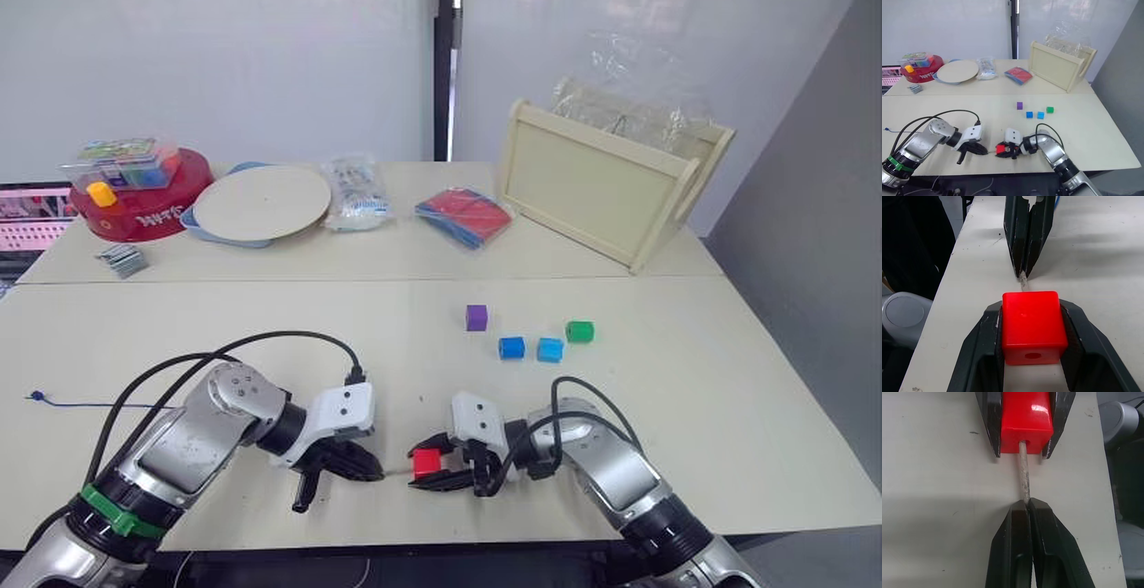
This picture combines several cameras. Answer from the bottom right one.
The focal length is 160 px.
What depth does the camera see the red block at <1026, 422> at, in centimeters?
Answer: Looks like 8.8 cm.
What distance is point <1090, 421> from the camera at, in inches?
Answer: Depth: 5.2 in.
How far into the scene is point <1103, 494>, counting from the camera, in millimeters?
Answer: Around 117 mm.
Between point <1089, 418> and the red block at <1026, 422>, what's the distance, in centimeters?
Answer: 7.7 cm
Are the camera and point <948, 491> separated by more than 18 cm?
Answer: No
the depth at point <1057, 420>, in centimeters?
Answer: It's about 9.0 cm away.
